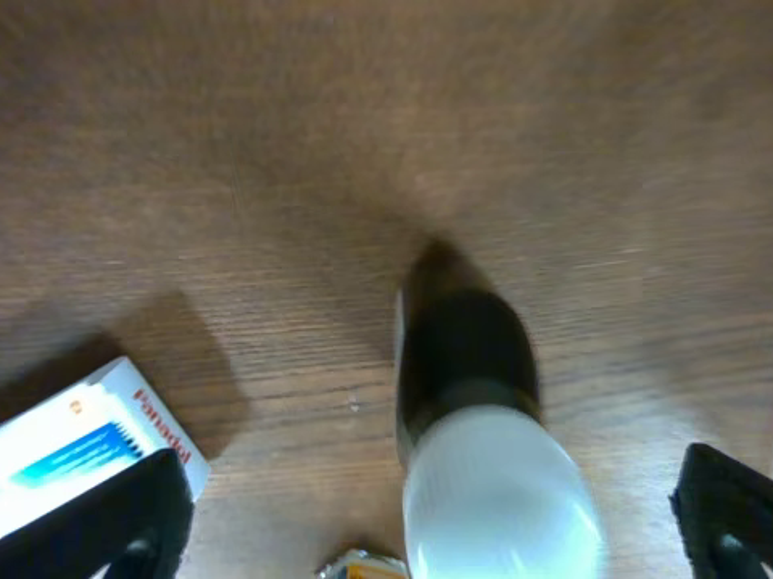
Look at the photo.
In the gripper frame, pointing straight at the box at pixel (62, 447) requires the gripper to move down.
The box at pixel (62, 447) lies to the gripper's left.
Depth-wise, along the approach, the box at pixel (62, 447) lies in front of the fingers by 4.7 cm.
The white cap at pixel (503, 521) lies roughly 2.3 cm from the fingertips.
